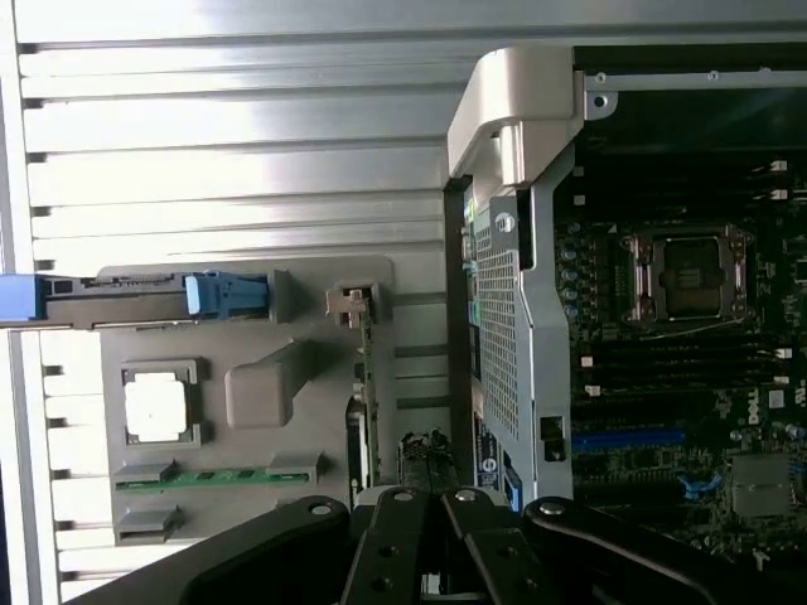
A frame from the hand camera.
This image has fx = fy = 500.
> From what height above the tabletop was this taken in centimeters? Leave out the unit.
37.2
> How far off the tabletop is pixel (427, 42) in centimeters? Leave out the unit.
0.0
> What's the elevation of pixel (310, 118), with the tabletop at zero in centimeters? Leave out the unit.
0.0
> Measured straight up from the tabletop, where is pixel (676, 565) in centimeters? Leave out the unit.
29.1
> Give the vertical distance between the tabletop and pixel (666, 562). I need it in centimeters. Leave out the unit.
29.0
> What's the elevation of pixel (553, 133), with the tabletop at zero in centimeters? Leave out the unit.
15.9
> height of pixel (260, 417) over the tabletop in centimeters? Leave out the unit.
14.0
